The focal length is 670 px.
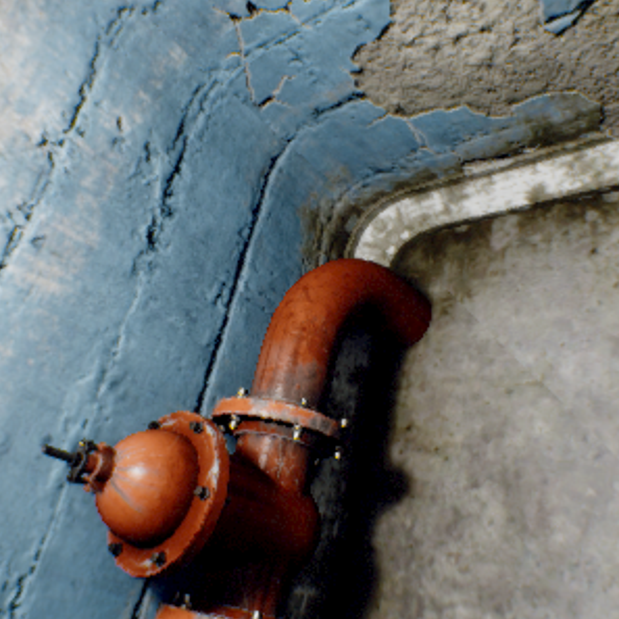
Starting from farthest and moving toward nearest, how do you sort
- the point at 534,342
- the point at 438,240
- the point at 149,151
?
the point at 438,240
the point at 534,342
the point at 149,151

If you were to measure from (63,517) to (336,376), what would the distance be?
103 centimetres

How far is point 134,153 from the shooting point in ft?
5.98

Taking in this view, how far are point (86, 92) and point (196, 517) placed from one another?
3.66ft

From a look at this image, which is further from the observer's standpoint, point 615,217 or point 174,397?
point 615,217

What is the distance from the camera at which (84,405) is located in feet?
5.35

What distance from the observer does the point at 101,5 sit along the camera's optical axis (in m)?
1.76

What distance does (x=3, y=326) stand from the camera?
1503 mm

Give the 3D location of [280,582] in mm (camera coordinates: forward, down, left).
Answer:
(1639, 657, 72)

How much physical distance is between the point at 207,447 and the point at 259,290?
731 millimetres

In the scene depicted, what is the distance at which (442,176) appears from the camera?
230 cm

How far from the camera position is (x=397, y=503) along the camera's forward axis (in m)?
2.07

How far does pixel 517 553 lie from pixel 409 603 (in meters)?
0.35

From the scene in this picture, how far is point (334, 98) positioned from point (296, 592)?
151cm

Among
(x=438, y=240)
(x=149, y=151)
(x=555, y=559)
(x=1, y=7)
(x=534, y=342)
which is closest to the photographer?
(x=1, y=7)

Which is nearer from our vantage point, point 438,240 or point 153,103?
point 153,103

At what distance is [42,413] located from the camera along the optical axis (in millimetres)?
1550

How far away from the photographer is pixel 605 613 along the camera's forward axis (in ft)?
5.19

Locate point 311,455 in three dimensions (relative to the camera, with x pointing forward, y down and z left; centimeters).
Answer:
(178, 38, 0)

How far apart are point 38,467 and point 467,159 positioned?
1.58 meters

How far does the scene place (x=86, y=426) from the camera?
1629mm

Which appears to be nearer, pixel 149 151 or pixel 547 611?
pixel 547 611

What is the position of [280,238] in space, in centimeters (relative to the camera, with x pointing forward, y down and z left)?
(222, -24, 10)
